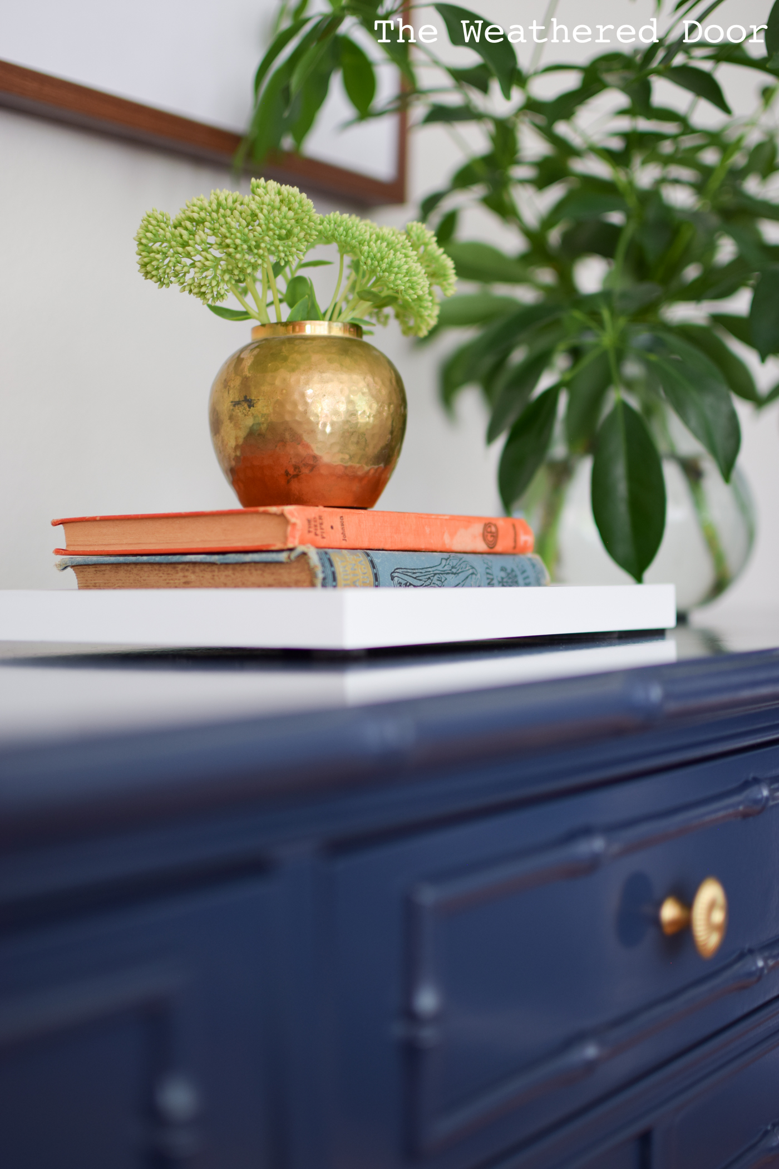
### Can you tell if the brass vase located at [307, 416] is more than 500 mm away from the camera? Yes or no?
Yes.

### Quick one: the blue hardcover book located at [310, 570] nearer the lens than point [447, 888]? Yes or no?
No.

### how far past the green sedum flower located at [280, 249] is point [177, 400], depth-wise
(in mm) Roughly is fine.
238

